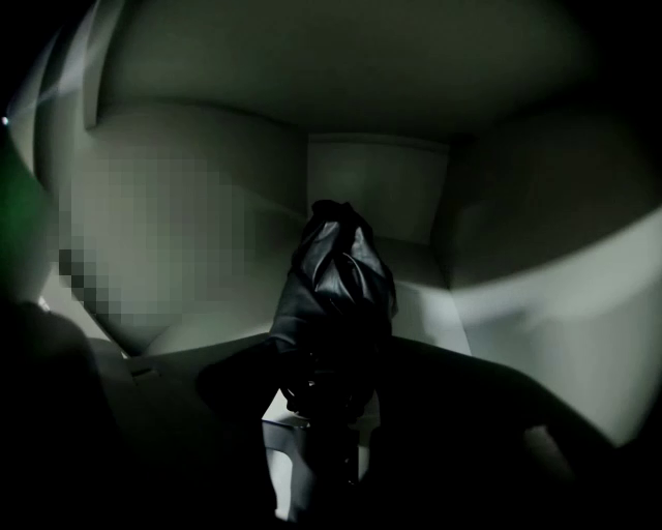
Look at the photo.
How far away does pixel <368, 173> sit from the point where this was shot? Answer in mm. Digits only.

282

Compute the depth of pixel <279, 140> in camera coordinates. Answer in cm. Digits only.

19.9

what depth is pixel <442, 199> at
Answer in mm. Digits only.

251

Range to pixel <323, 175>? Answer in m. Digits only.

0.307

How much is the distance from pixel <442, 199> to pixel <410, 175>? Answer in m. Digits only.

0.077

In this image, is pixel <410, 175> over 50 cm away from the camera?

no

